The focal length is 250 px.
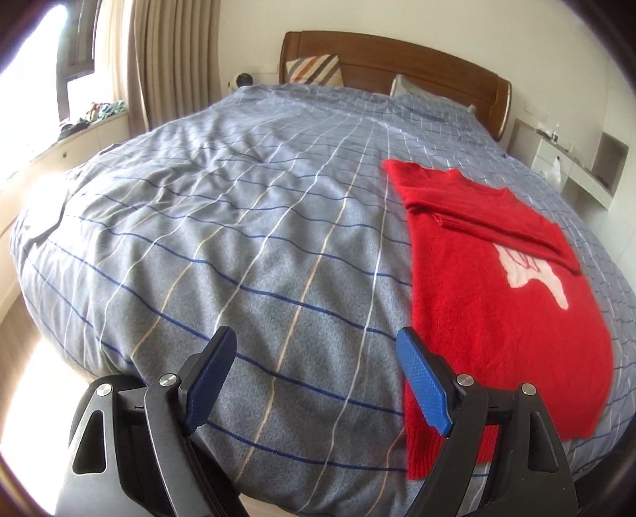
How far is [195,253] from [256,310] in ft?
0.246

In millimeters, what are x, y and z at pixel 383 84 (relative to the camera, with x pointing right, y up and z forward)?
(491, 1290, 1364)

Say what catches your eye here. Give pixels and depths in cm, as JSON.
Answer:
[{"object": "red knit sweater", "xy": [497, 286], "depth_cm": 18.4}, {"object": "grey-blue checked duvet", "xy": [239, 239], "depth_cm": 20.4}]

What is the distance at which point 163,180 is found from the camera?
28.7 cm

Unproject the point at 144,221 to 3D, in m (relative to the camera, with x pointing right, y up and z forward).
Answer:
(-0.179, 0.045, 0.211)

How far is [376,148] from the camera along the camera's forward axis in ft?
1.511

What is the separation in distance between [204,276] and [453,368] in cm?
18.9

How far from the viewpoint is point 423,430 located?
0.406 ft

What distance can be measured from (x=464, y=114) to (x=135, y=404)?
5.980 ft

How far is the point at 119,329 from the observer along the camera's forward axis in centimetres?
13.3

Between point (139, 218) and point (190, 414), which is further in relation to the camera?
point (139, 218)

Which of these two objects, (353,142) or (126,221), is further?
(353,142)

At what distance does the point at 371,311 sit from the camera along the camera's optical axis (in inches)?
6.73

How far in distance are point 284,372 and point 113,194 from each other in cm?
33.3

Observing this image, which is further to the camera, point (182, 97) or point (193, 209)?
point (182, 97)

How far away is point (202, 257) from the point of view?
0.182m

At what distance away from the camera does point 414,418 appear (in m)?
0.128

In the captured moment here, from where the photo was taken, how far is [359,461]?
4.61 inches
